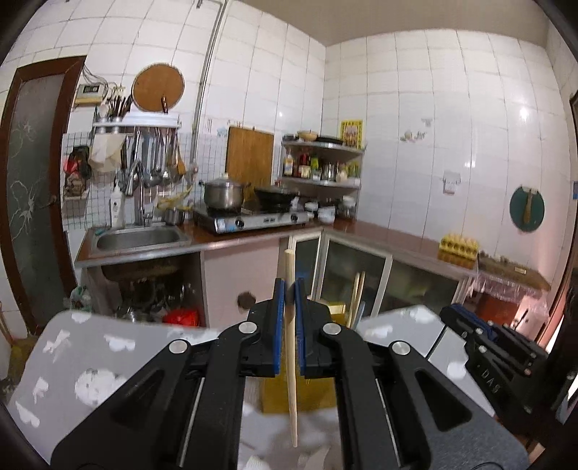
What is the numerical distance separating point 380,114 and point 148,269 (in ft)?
6.913

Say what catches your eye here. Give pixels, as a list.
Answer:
- table (72, 357)
- wooden chopstick (290, 347)

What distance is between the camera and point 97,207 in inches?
39.26

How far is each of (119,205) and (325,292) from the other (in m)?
1.583

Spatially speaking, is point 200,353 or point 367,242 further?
point 367,242

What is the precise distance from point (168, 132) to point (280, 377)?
1.454 metres

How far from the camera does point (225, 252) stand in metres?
1.139

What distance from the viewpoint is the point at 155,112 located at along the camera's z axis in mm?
1094

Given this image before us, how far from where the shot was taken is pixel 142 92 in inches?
38.65

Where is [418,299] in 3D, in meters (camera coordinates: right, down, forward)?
(0.813, 0.429, 1.180)

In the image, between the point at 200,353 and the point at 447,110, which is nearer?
the point at 200,353

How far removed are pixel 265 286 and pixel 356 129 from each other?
1624mm

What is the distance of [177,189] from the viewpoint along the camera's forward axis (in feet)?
4.411

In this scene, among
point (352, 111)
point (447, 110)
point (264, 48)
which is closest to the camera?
point (447, 110)

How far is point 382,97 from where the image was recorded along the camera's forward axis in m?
1.659

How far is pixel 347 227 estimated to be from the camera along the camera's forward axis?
1671mm

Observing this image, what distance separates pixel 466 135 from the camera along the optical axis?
3.926ft

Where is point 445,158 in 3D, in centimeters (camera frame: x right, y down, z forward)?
(123.0, -56.6, 136.6)
